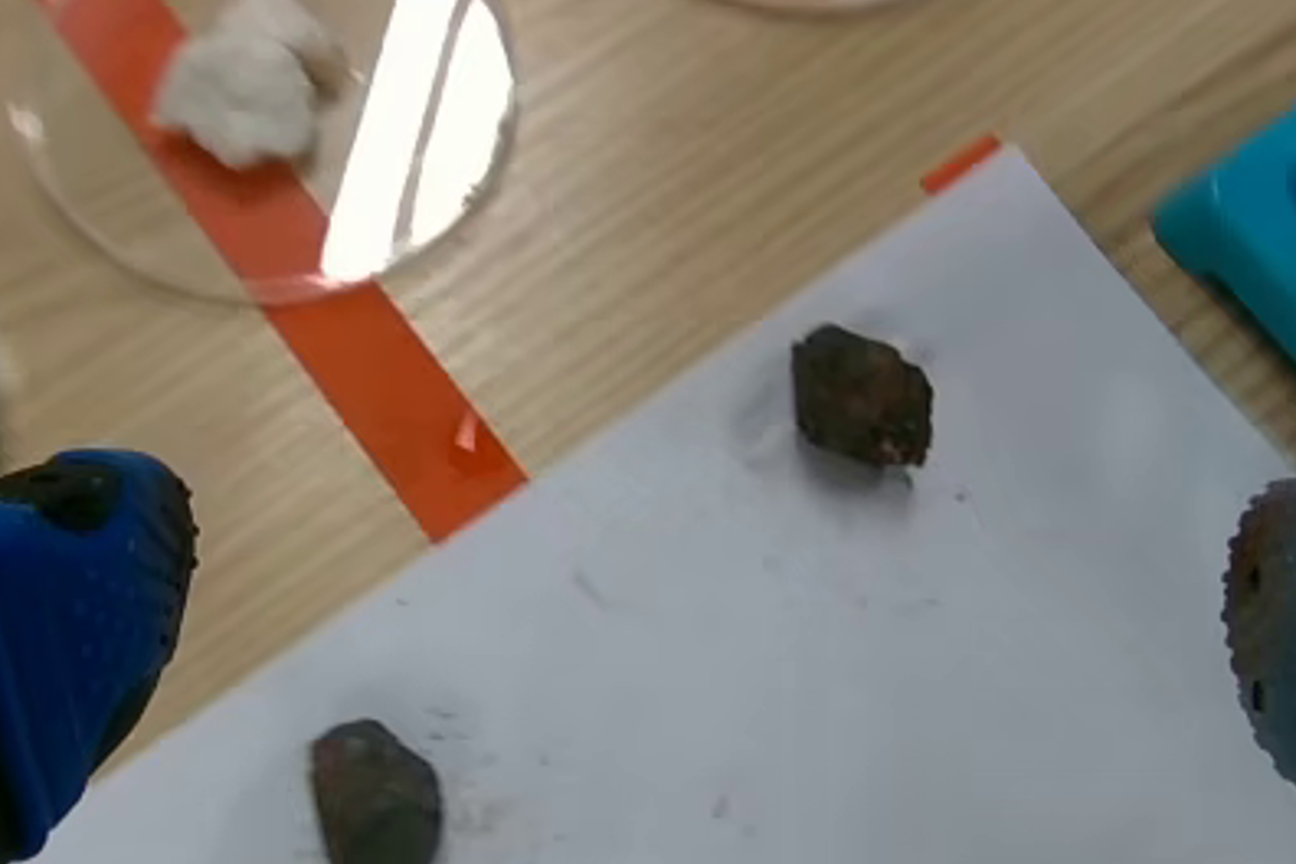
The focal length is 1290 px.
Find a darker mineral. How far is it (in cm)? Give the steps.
Position in the image: (374, 790)
Edges: (320, 829), (438, 802)
Span in pixels = sqrt((438 - 320)**2 + (829 - 802)**2) = 121 px
Physical span ~ 1.8 cm
Distance from the camera = focal length * physical span / span in pixels = 1290 * 1.8 / 121 = 19.2 cm
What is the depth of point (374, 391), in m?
0.227
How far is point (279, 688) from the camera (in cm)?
21.1
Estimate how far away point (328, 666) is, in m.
0.212
